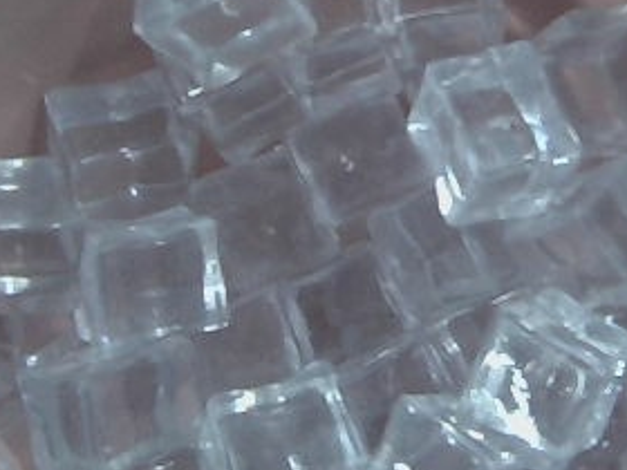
Q: camera to pixel (115, 439) distance pls
(Unit: cm)
A: About 19.1 centimeters.
Q: Say the depth of pixel (108, 43). (Unit: cm)
A: About 18.5 centimeters.
Q: How far is pixel (527, 332) from where the picture was taken? (Unit: cm)
A: About 17.7 centimeters.
Q: At what distance from the camera does pixel (115, 399) appear? (Unit: cm)
A: About 19.1 centimeters.
Q: In this picture, how far from the camera is pixel (464, 383)? (Unit: cm)
A: About 18.1 centimeters.
